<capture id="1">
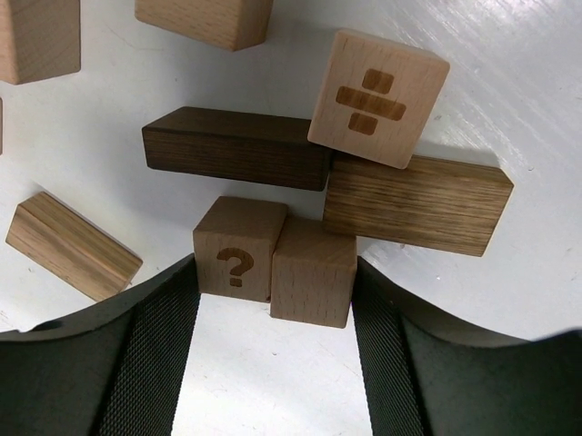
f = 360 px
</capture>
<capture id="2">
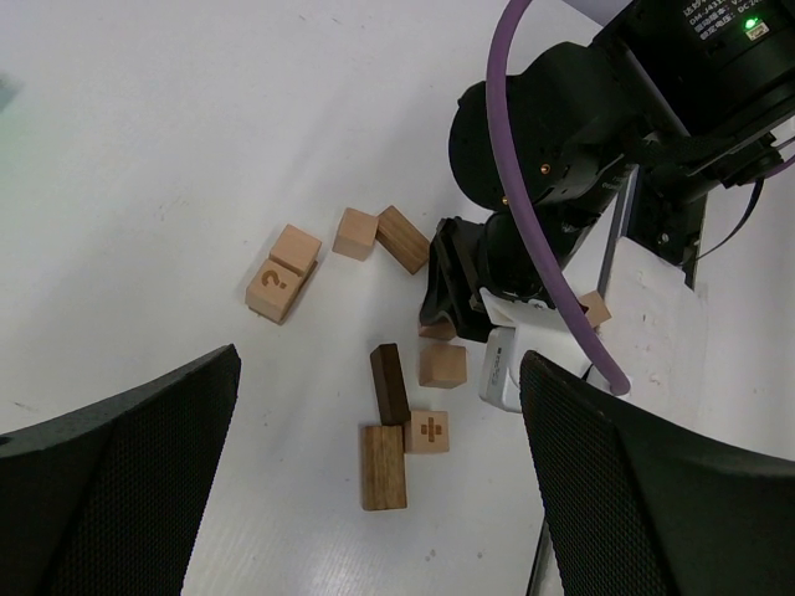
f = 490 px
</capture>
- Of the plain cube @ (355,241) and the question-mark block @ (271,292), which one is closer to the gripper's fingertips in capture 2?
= question-mark block
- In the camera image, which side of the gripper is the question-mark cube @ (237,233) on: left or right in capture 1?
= left
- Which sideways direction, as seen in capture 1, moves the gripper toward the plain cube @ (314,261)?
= right
